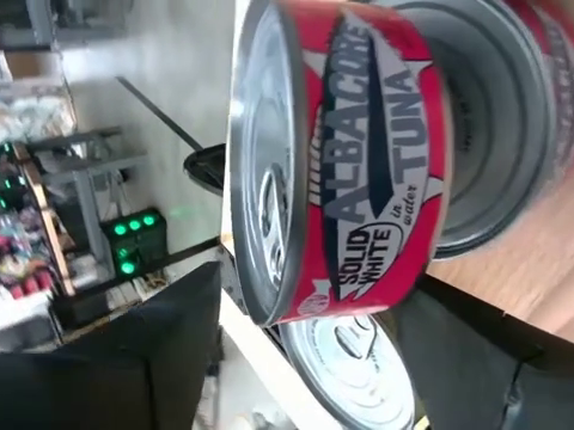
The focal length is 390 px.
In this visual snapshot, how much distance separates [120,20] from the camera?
252.0cm

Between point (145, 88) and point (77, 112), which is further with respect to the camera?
point (77, 112)

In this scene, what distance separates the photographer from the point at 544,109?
91 millimetres

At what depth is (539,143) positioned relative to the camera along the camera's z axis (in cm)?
9.4

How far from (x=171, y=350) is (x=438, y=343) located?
0.173 ft

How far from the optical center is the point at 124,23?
246.9 centimetres

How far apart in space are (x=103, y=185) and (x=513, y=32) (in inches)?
129.90

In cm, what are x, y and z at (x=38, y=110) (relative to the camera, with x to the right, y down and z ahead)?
(-265.4, -111.9, 397.2)

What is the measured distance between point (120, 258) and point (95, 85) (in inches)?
62.60

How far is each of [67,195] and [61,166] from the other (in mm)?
225

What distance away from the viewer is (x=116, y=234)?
2.89 m

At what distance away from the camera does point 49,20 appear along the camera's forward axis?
90.72 inches

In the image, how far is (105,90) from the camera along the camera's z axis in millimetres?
3171

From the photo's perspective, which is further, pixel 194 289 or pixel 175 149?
pixel 175 149

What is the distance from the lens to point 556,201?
122 millimetres

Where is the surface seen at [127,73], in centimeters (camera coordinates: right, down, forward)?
(-114.2, -101.1, 269.9)

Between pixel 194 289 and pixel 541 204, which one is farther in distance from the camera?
pixel 541 204

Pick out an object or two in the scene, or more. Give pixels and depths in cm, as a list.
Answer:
- red albacore tuna tin (359,155): 7.2 cm
